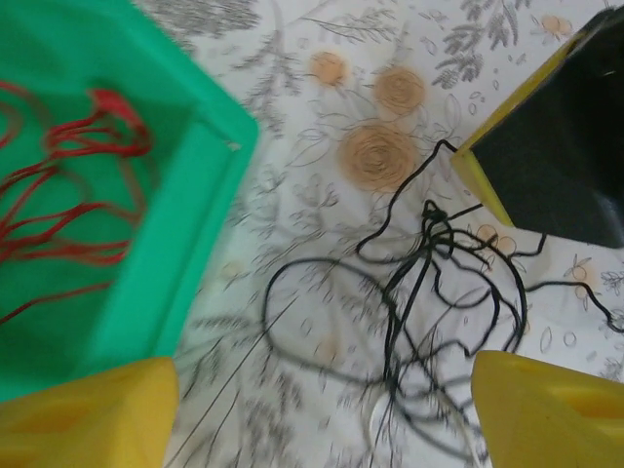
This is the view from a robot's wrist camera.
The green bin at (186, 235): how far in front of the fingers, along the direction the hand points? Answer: roughly 5.6 centimetres
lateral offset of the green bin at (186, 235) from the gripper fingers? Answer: left: 5.0 centimetres
